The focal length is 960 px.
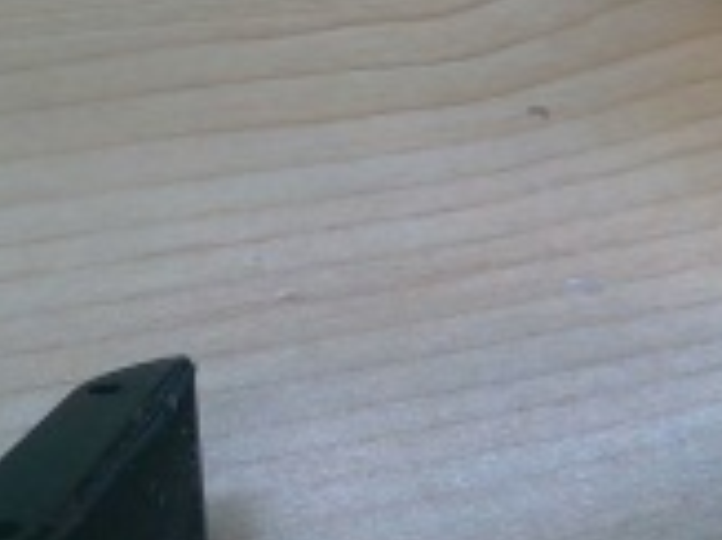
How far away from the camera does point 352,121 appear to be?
14.0 cm

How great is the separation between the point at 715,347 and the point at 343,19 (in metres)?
0.075

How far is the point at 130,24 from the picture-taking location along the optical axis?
152 millimetres

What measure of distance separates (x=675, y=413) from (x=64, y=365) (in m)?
0.073

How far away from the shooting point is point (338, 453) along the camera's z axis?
11.0 cm

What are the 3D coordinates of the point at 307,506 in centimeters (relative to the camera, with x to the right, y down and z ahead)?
(-0.6, 2.7, 10.6)

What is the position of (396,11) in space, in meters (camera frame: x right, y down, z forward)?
(0.006, -0.040, 0.153)

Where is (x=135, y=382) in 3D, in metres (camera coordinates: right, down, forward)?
(-0.020, 0.010, 0.086)

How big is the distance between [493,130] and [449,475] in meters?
0.053

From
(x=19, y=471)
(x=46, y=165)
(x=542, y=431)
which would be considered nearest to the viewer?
(x=19, y=471)

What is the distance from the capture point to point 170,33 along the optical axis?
15.1cm

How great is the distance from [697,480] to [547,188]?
0.149 ft

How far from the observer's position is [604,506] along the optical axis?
0.105 meters

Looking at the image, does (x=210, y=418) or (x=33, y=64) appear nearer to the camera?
(x=210, y=418)

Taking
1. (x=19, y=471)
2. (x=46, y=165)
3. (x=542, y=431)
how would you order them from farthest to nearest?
(x=46, y=165) → (x=542, y=431) → (x=19, y=471)

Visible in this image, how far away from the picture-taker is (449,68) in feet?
0.478

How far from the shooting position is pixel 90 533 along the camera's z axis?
6.8cm

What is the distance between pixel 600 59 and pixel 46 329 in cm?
8.8

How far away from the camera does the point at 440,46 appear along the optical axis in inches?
5.83

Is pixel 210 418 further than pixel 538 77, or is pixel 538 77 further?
pixel 538 77

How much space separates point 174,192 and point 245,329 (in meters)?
0.024

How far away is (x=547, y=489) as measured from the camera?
0.106 m

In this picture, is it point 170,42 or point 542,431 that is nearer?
point 542,431
